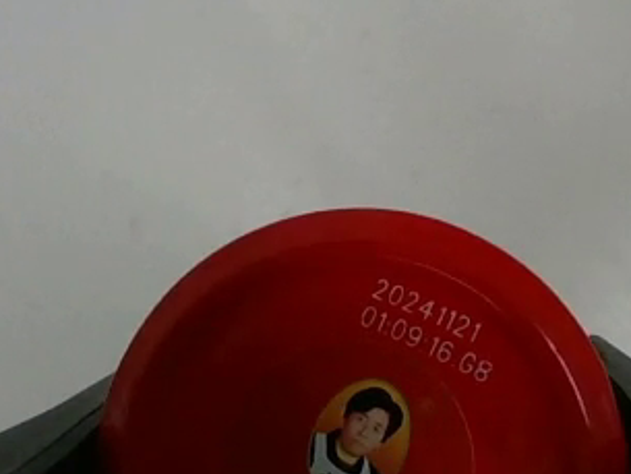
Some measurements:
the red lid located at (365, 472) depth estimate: 9.7 centimeters
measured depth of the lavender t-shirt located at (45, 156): not visible
